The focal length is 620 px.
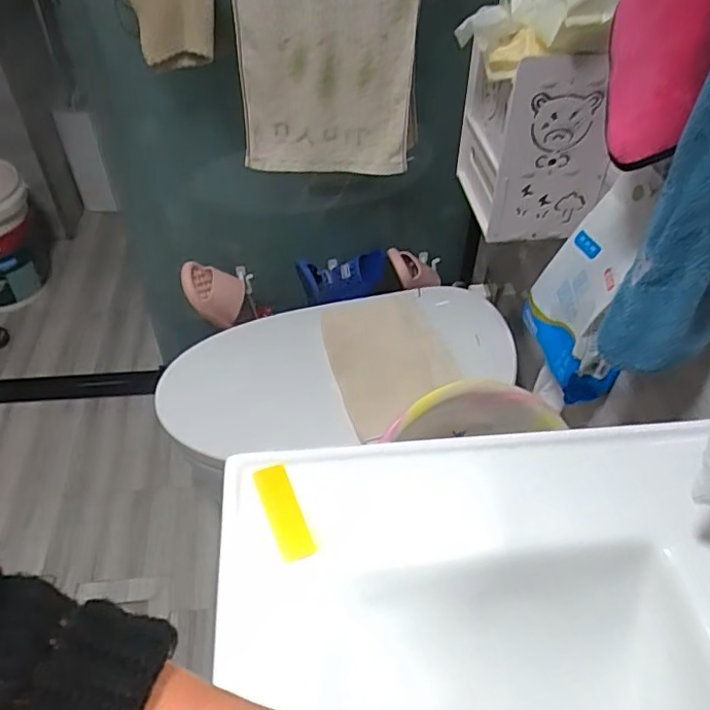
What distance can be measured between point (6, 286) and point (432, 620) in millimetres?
1875

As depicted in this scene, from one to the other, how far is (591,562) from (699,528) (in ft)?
0.313

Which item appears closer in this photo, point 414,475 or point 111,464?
point 414,475

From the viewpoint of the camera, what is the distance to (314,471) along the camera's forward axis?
0.542m

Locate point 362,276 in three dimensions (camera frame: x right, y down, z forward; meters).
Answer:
(0.018, -0.180, 1.405)

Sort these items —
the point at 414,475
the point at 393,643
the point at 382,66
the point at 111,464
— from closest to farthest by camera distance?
the point at 393,643
the point at 414,475
the point at 382,66
the point at 111,464

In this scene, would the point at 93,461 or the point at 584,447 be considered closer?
the point at 584,447

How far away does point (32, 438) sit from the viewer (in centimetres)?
172.9

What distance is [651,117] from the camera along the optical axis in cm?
56.5

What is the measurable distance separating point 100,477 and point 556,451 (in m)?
1.452

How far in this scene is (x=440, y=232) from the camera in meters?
1.696

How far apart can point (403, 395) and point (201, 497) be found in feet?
2.297

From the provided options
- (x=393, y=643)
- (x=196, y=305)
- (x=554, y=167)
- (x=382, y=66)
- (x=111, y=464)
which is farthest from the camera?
(x=111, y=464)

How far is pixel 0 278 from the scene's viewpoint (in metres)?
1.890

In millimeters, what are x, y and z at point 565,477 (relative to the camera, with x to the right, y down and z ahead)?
(186, 109, 543)

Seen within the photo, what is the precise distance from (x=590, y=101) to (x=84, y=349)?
1.624m

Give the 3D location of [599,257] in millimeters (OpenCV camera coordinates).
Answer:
(320, -128, 807)

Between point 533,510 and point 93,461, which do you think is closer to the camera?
point 533,510

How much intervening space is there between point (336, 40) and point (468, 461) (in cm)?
82.6

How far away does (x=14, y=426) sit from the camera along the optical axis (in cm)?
172.2

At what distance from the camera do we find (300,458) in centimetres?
55.0

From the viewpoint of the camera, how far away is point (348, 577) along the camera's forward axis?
496 mm

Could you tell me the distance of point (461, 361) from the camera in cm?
111.3
